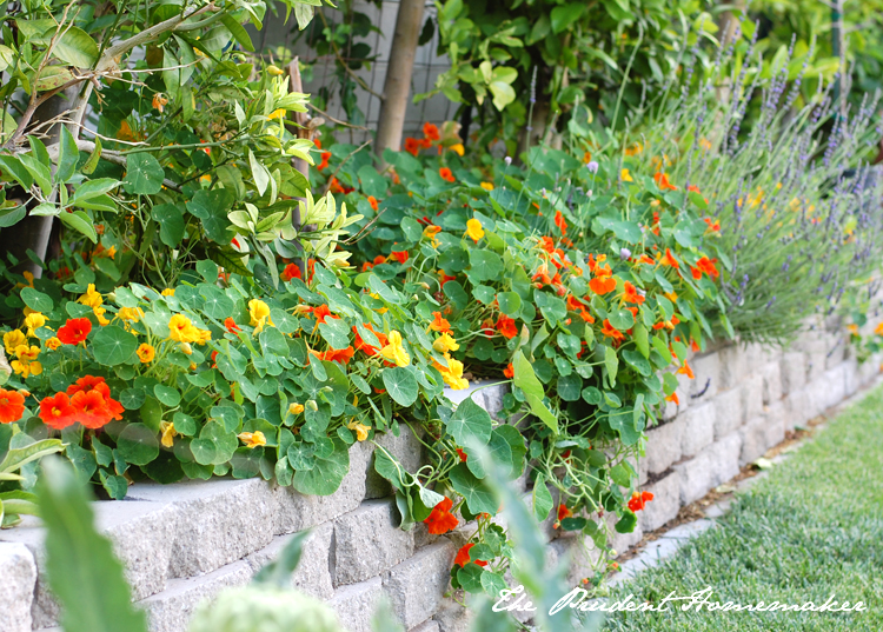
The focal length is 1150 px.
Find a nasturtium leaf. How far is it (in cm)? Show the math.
Pixel: (324, 472)
Edges: (300, 492), (347, 452)
Size in the image = √((347 − 300)² + (492 − 452)²) = 62 px
Actual size ≈ 7.7 cm
Distance from the camera = focal length × actual size ÷ size in the image = 1150 × 7.7 ÷ 62 = 142.8 cm
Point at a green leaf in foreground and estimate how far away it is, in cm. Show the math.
Pixel: (532, 390)
Edges: (515, 354), (556, 433)
Size in the image = √((556 − 515)² + (433 − 354)²) = 89 px
Actual size ≈ 12.8 cm
Distance from the camera = focal length × actual size ÷ size in the image = 1150 × 12.8 ÷ 89 = 165.4 cm
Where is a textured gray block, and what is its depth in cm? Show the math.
Pixel: (213, 520)
Edges: (133, 499), (272, 520)
Size in the image = √((272 − 133)² + (520 − 499)²) = 141 px
Actual size ≈ 16.6 cm
Distance from the camera = focal length × actual size ÷ size in the image = 1150 × 16.6 ÷ 141 = 135.4 cm
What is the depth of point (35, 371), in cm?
138.2
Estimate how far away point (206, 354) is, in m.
1.433
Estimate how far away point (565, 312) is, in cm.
179.0
